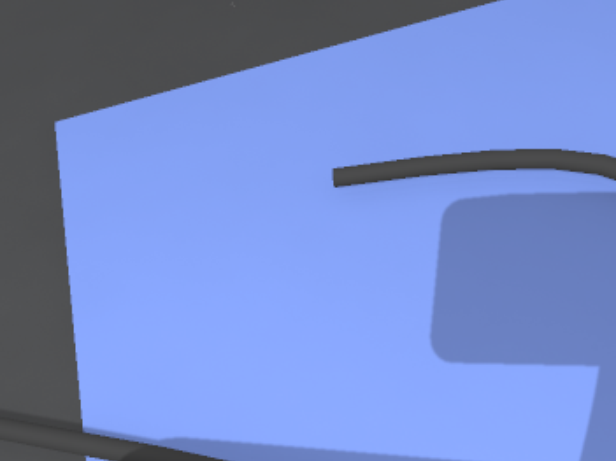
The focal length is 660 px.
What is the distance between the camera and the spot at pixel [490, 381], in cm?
Looks like 15.5 cm.

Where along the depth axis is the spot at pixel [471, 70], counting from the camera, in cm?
Maybe 21.8 cm.

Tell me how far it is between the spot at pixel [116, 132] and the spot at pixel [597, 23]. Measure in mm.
Roughly 153 mm.

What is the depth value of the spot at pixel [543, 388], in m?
Depth: 0.154 m.

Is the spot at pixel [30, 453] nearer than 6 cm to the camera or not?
nope

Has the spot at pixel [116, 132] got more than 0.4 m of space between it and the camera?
nope

